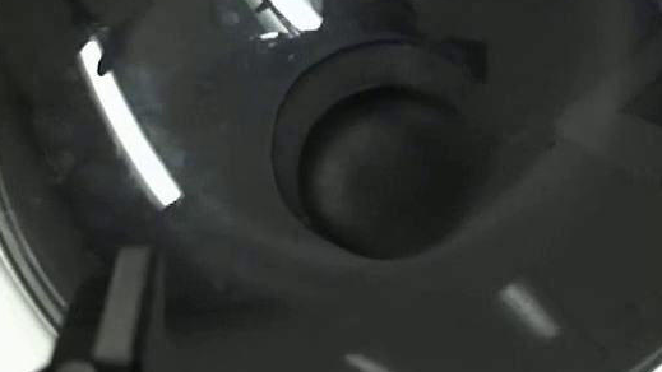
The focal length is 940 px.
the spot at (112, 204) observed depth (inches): 14
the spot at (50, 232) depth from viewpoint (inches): 13
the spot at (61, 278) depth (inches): 13
